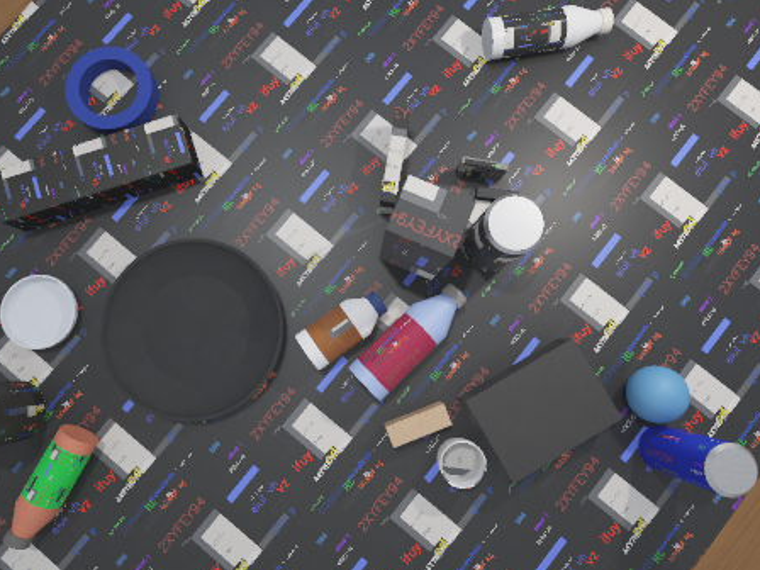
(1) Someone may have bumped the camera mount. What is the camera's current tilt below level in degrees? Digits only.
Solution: 82
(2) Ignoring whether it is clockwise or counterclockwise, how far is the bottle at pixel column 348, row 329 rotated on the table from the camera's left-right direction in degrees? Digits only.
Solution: 36
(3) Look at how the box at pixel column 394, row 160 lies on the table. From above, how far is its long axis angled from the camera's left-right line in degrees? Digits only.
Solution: 81
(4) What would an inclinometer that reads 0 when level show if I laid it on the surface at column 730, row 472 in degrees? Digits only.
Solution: 0
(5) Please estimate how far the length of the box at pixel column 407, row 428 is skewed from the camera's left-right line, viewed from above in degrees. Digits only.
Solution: 22
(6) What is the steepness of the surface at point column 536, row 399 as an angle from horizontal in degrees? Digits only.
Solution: 0
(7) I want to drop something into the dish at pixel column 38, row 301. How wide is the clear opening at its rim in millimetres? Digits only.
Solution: 87
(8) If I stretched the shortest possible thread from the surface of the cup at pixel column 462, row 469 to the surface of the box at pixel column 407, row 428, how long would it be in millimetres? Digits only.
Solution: 18
